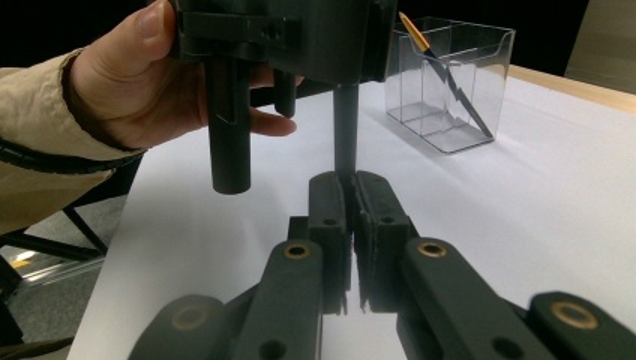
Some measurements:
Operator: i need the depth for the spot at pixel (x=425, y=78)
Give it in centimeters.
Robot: It's roughly 29.9 cm from the lens.
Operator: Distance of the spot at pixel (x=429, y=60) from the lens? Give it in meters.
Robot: It's about 0.284 m away.
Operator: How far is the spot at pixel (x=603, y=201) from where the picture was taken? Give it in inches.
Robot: It's about 9.0 in away.
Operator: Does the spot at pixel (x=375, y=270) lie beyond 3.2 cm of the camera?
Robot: yep
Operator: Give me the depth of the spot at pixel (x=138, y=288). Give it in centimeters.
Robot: 22.5 cm from the camera.
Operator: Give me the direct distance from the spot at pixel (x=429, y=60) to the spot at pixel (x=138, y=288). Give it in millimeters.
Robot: They're about 292 mm apart.
